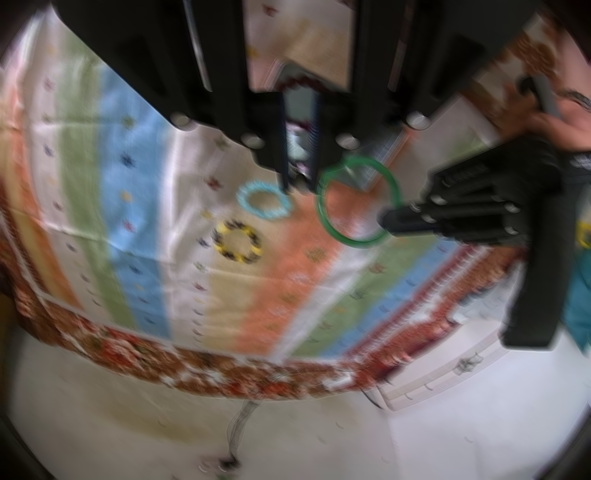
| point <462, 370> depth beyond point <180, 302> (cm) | 24.4 |
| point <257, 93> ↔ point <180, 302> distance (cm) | 49.7 |
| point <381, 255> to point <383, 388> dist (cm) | 110.4 |
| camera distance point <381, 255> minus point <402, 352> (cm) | -41.8 |
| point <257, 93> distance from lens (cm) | 6.6 |
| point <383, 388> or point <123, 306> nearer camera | point <123, 306> |
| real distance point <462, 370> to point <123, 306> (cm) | 131.3 |
